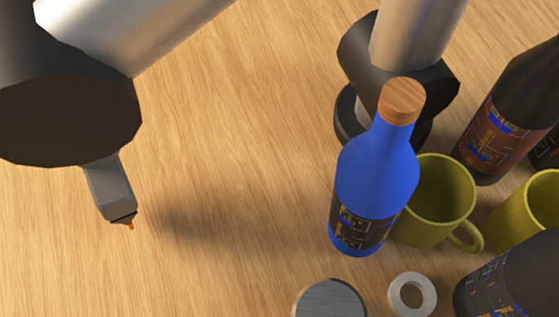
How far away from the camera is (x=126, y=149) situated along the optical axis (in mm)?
628

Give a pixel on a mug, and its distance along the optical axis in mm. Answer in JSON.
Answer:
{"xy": [548, 206], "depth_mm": 522}

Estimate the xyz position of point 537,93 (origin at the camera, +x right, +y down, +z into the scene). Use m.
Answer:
(0.248, -0.063, 0.398)

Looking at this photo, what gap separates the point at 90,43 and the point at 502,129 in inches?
16.13

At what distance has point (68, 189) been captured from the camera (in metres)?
0.603

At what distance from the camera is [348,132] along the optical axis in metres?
0.580

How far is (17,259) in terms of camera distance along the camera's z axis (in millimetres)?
561

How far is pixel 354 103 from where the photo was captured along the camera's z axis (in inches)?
23.63

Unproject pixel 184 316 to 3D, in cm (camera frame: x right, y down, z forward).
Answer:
(-11.5, 19.1, 51.7)

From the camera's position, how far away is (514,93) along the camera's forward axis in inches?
16.30

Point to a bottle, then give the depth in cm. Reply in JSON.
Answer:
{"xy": [539, 87], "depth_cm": 39.5}

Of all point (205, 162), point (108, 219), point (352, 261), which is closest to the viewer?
point (108, 219)

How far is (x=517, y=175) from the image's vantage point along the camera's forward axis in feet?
1.883

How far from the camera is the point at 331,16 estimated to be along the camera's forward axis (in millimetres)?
725

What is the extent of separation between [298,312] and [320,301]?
0.077ft

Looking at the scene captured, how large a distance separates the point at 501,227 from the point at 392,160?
0.256 meters

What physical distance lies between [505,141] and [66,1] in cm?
44.1

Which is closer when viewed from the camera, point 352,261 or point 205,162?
point 352,261
